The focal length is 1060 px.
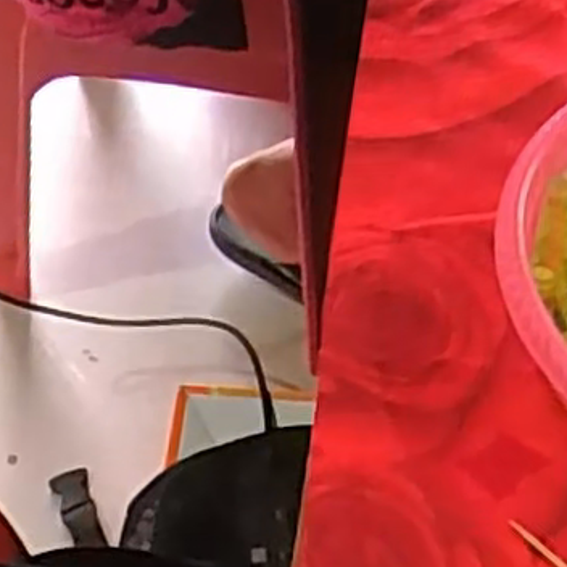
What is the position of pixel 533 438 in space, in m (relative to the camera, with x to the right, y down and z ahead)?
(0.080, 0.050, 0.338)

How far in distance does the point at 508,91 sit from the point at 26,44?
0.413 meters

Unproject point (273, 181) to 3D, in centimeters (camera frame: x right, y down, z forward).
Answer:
(-0.9, -8.5, 88.8)

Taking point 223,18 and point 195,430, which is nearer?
point 223,18

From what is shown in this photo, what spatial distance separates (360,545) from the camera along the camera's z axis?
32.1 centimetres

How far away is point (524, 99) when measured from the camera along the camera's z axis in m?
0.423

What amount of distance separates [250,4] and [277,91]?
3.22 inches

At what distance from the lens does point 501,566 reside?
31.9 cm

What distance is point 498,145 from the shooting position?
0.414 metres

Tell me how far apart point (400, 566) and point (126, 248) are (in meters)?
0.754

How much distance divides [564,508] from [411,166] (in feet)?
0.470

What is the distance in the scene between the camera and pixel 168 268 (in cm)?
103.7

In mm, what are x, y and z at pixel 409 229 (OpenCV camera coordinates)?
(47, -20, 391)

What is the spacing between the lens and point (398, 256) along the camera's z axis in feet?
1.256

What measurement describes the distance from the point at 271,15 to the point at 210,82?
7.9cm

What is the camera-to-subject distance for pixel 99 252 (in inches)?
40.78

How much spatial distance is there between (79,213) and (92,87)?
13.7cm

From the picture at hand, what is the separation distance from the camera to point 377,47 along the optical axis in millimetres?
446

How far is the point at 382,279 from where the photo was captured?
37.4 centimetres
